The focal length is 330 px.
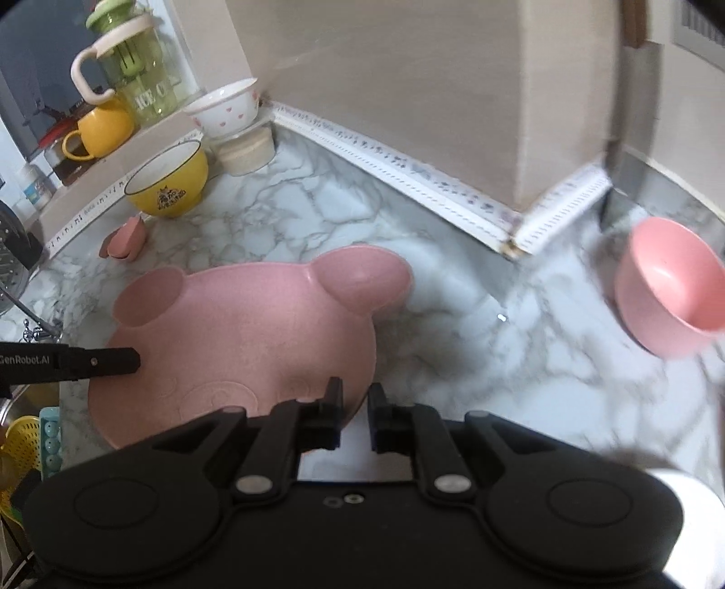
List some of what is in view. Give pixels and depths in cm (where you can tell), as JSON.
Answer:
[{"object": "pink bowl", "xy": [670, 290]}, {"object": "pink plate", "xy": [244, 335], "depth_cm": 21.3}]

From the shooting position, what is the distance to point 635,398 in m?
0.173

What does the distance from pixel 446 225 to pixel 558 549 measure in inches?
9.36

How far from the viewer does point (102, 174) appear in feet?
1.318

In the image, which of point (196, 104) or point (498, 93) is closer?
point (498, 93)

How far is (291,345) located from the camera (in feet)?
0.669

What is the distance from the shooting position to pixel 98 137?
358 millimetres

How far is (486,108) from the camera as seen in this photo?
159 mm

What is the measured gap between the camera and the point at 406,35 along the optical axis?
16.3 centimetres

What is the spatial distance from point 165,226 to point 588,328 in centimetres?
52.4

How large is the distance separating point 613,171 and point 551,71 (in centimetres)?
15.5

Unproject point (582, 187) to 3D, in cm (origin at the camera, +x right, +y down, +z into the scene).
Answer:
(19.0, -10.1, 22.1)

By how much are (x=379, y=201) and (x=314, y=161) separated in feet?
0.459

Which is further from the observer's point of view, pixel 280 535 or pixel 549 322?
pixel 549 322

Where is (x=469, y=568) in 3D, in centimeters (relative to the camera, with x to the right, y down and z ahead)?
(1.7, 3.8, 3.6)

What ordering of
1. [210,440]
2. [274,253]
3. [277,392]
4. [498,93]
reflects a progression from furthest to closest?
1. [274,253]
2. [277,392]
3. [498,93]
4. [210,440]

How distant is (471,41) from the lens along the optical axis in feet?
0.430

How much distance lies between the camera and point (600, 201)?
246 mm
